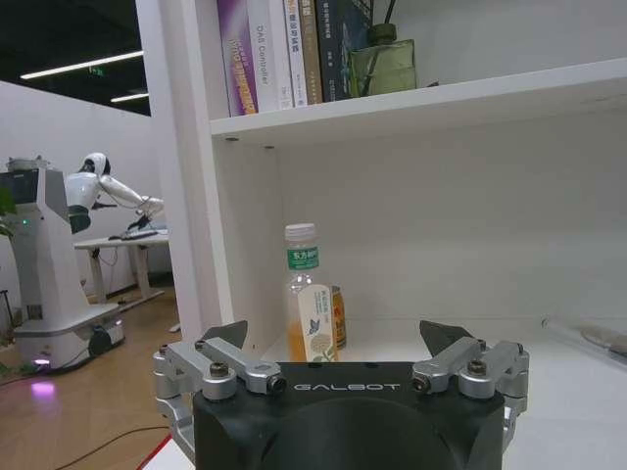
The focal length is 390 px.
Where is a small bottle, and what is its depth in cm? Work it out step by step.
Position in the image: (308, 294)
Edge pixels: (286, 295), (330, 291)
Span in pixels = sqrt((330 - 286)^2 + (295 - 291)^2) = 44 px
True span: about 5.8 cm
Distance = focal length * true span / span in pixels = 390 * 5.8 / 44 = 51.4 cm
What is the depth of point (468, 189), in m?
0.64
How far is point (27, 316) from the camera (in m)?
2.42
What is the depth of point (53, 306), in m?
2.38
